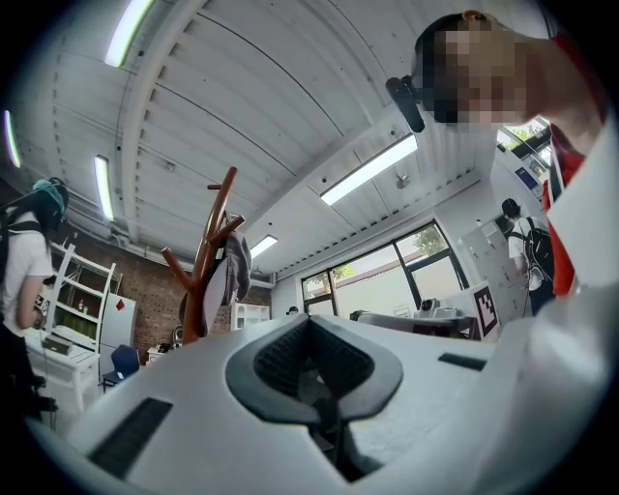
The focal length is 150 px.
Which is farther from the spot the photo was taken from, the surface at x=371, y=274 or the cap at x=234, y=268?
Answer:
the surface at x=371, y=274
